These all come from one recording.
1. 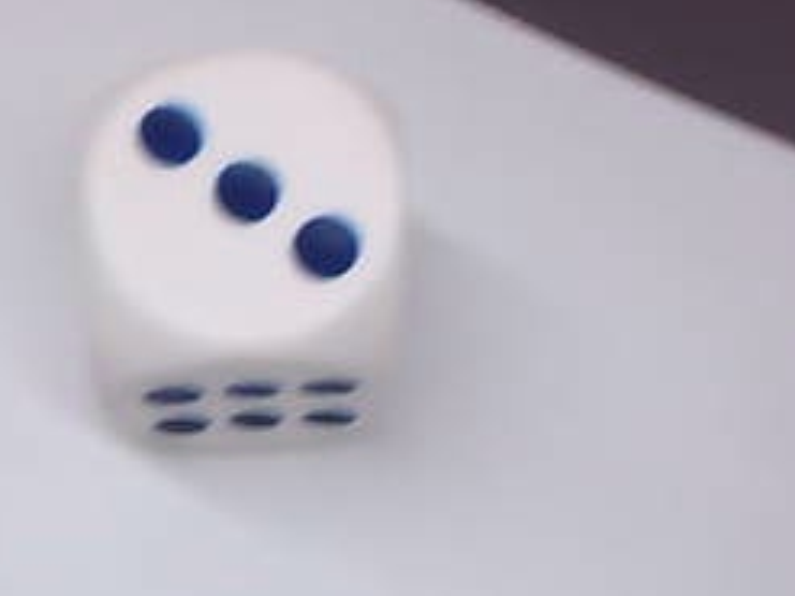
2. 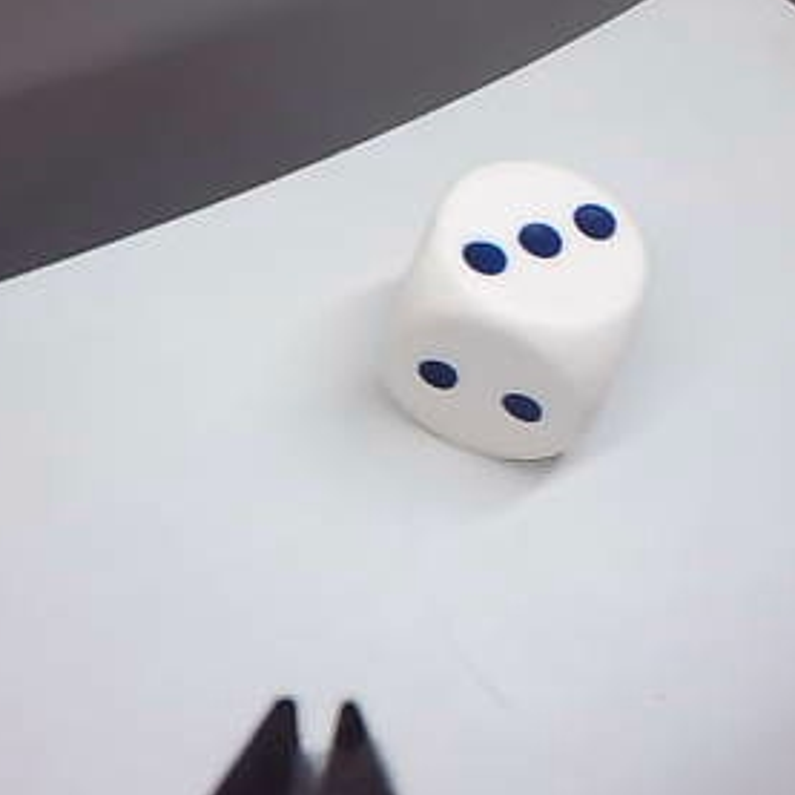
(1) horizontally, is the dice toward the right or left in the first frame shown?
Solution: left
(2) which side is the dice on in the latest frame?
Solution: right
